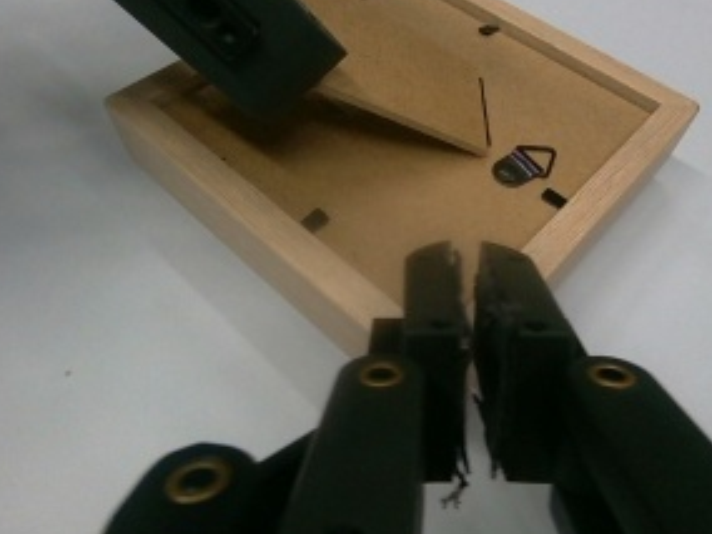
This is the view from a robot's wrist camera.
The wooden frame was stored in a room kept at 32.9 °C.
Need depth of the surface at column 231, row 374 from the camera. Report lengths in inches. 5.5 in.
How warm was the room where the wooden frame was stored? The room was kept at 32.9 °C.
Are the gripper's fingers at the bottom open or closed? Nearly closed, with a narrow gap
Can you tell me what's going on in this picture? A dark robotic gripper is held near the brown back of a light wooden frame lying on a white surface, with another dark device reaching in at the top left.
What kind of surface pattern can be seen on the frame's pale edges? Fine wood grain
